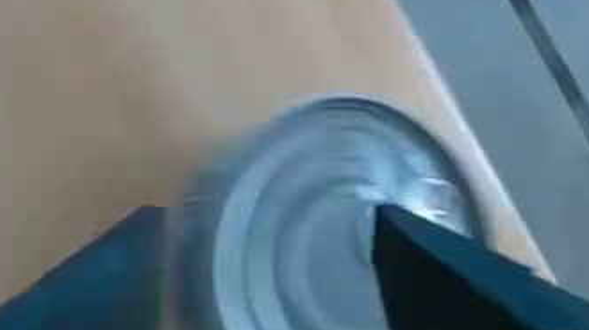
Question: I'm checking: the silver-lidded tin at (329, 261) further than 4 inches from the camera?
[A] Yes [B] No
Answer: A

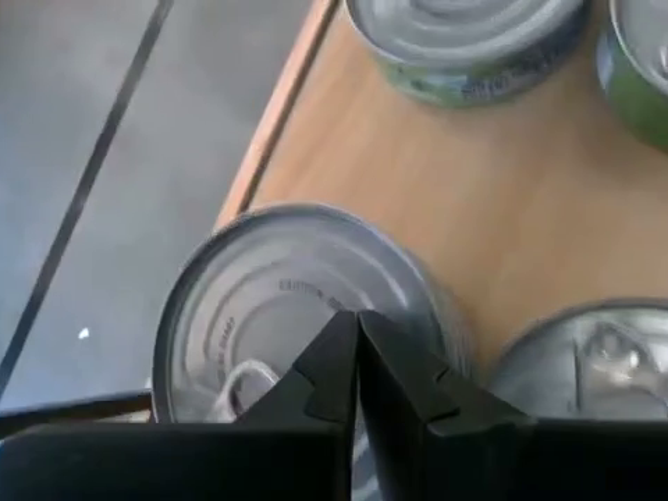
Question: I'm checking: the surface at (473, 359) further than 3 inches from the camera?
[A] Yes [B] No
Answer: A

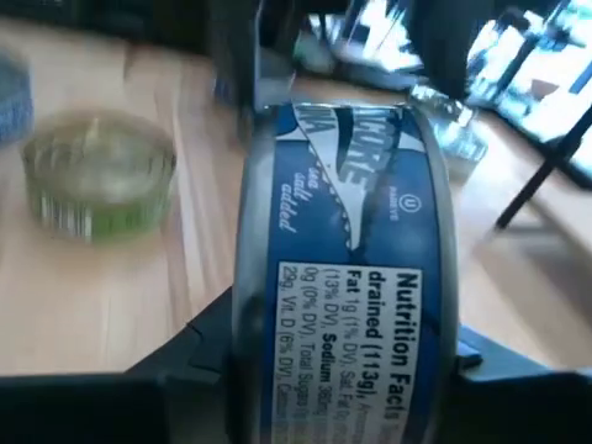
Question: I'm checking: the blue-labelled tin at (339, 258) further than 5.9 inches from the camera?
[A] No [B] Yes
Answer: A

